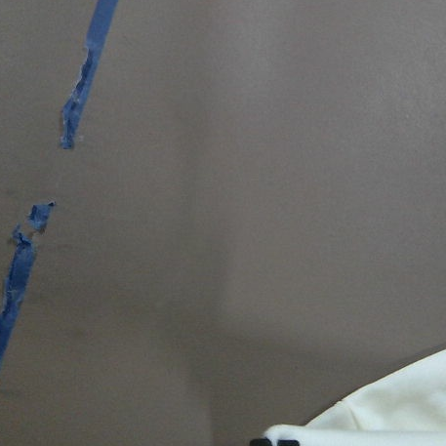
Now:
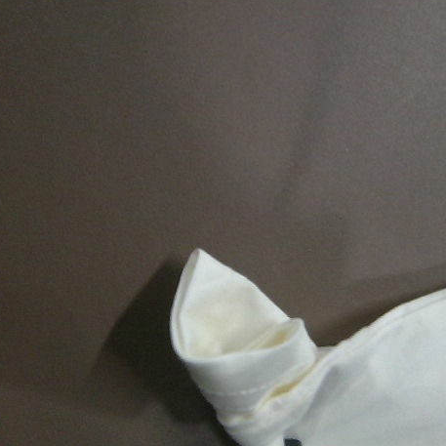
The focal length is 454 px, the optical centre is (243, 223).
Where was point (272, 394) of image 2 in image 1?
out of view
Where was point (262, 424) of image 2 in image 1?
out of view
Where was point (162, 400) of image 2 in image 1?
out of view
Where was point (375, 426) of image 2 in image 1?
out of view
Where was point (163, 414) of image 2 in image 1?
out of view
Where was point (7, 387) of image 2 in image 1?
out of view
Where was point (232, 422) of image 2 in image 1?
out of view
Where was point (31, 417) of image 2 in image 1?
out of view
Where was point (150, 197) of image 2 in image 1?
out of view
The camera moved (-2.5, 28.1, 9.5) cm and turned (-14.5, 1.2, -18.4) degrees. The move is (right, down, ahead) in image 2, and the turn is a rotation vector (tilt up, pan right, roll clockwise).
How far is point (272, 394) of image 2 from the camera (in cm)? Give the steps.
Same point in image 1: out of view, so can't triangulate
Depth ≈ 14.0 cm
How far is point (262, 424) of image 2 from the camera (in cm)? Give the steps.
Same point in image 1: out of view, so can't triangulate
Depth ≈ 13.8 cm
